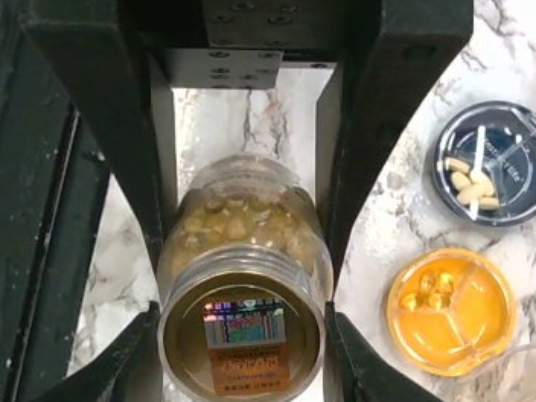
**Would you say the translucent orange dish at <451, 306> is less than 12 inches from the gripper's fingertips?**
Yep.

